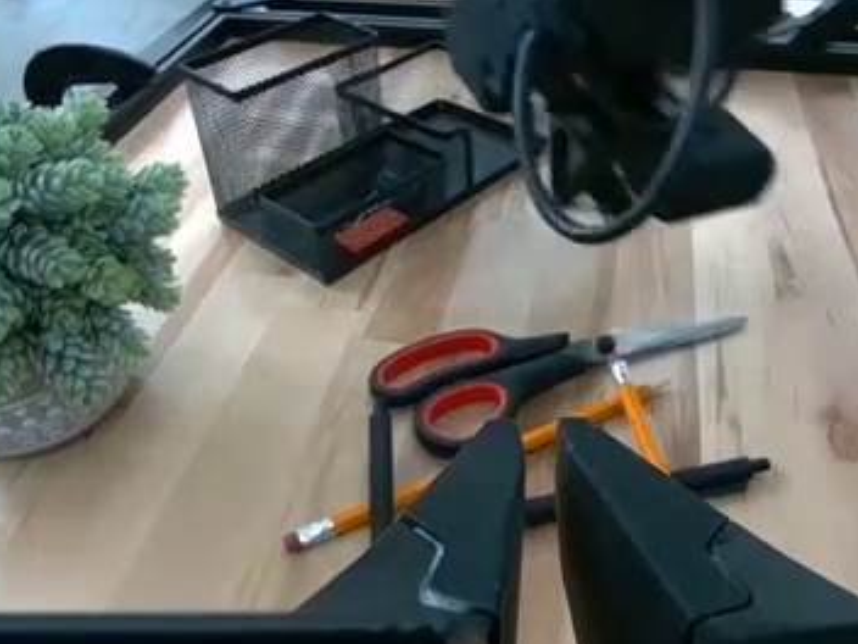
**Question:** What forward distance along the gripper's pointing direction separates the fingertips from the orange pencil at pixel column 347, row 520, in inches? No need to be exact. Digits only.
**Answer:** 7

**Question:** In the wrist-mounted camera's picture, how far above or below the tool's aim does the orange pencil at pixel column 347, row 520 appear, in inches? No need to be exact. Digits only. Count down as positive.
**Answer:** +5

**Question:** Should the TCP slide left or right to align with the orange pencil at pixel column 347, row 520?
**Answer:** left

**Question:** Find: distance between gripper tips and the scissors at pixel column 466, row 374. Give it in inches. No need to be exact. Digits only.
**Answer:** 11

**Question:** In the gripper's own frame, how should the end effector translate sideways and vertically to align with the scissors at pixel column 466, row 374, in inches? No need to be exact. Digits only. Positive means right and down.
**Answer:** [-1, +4]

